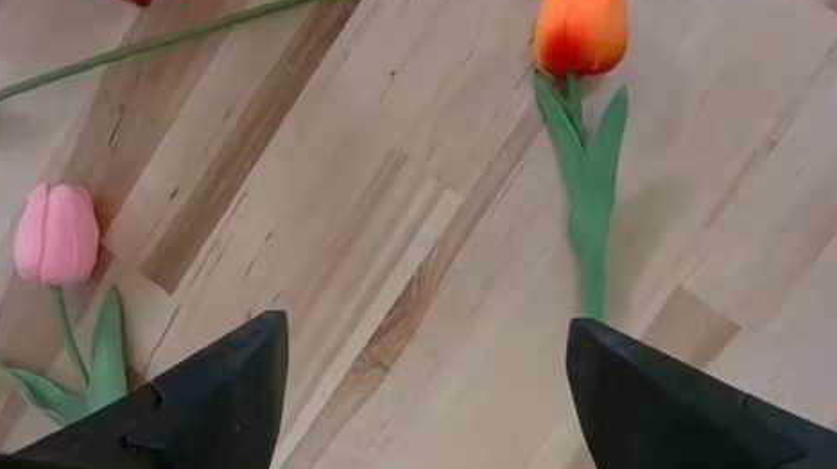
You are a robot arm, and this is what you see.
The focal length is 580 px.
Operator: Sweeping upward from the bottom border of the picture, would the leaf at (63, 407) be reached after the pink tulip at (60, 233)?
a) no
b) yes
Robot: a
Operator: Quick one, camera's view: which side of the leaf at (63, 407) is farther from the gripper, right or left?
a) left
b) right
Robot: a
Operator: Which way, right or left, is the correct direction to pan the camera to centre the pink tulip at (60, 233)?
a) right
b) left
Robot: b
Operator: For someone behind the camera facing the same way, is the pink tulip at (60, 233) on their right-hand side?
a) no
b) yes
Robot: a
Operator: Sweeping upward from the bottom border of the picture, would the pink tulip at (60, 233) be reached before the leaf at (63, 407)?
a) yes
b) no
Robot: b
